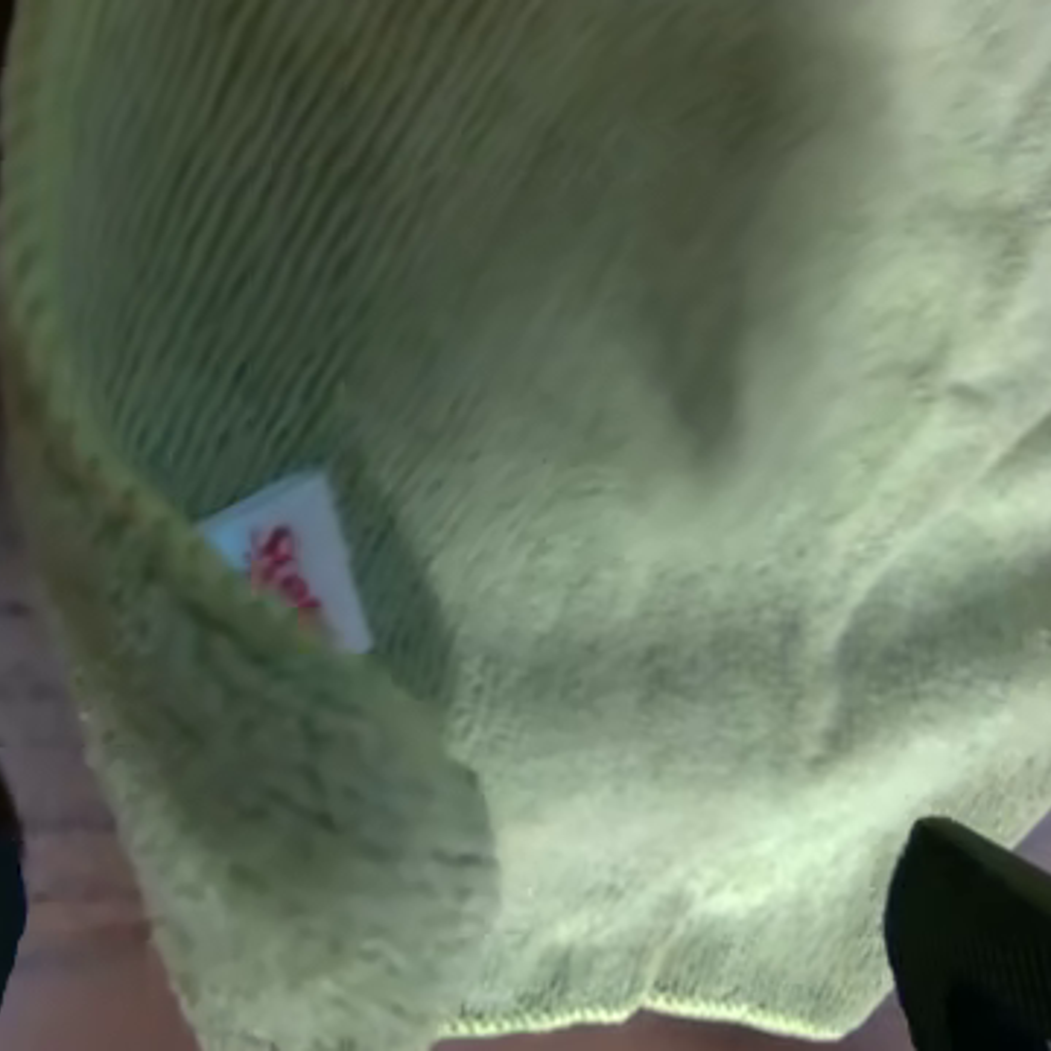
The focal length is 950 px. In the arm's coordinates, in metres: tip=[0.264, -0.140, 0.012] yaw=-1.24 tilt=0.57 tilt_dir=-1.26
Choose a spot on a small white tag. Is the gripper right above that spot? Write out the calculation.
Small white tag: pixel (278, 541)
Where the gripper would land: (327, 730)
Gap right in the image ≈ -0.005 m
Gap up in the image ≈ 0.028 m
Image right, in the arm's axes = (cos(yaw), sin(yaw)) = (cos(-1.24), sin(-1.24)) = (0.325, -0.946)
Image up, in the arm's axes = (-sin(yaw), cos(yaw)) = (0.946, 0.325)
Move = gap right × image right + gap up × image up = -0.005 × (0.325, -0.946) + 0.028 × (0.946, 0.325) = (0.025, 0.014) m
New position = tip + move = (0.264, -0.140) + (0.025, 0.014) = (0.289, -0.126) m
Distance to move = √(0.025² + 0.014²) = 0.029 m
Lined up (within 0.02 m)? 0.029 ≥ 0.02, so no
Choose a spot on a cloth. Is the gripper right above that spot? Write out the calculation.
Cloth: pixel (751, 308)
Where the gripper would land: (327, 730)
Gap right in the image ≈ 0.061 m
Gap up in the image ≈ 0.045 m
Image right, in the arm's axes = (cos(yaw), sin(yaw)) = (cos(-1.24), sin(-1.24)) = (0.325, -0.946)
Image up, in the arm's axes = (-sin(yaw), cos(yaw)) = (0.946, 0.325)
Move = gap right × image right + gap up × image up = 0.061 × (0.325, -0.946) + 0.045 × (0.946, 0.325) = (0.062, -0.043) m
New position = tip + move = (0.264, -0.140) + (0.062, -0.043) = (0.326, -0.183) m
Distance to move = √(0.062² + (-0.043)²) = 0.075 m
Lined up (within 0.02 m)? 0.075 ≥ 0.02, so no
